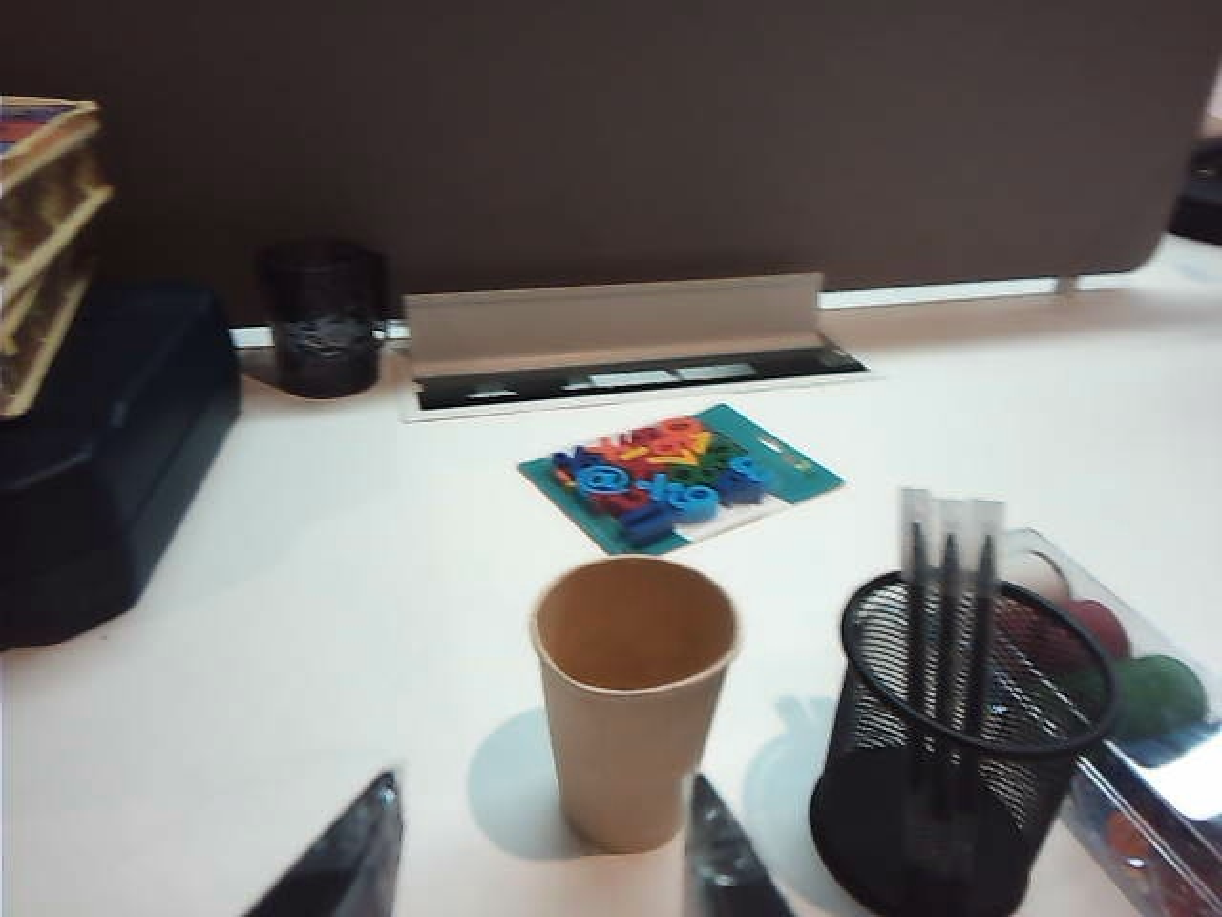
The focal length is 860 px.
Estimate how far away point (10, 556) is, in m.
0.384
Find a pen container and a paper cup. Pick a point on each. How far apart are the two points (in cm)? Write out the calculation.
Pen container: at (961, 734), depth ≈ 26.3 cm
Paper cup: at (634, 635), depth ≈ 35.0 cm
Gap in the image plane ≈ 9.9 cm
Depth gap = 35.0 − 26.3 = 8.7 cm
Straight-line distance = √(gap in the image plane² + depth gap²) = √(9.9² + 8.7²) = 13.2 cm
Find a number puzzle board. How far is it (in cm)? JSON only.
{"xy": [659, 488], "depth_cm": 53.4}
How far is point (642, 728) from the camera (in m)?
0.287
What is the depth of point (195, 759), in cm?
36.0
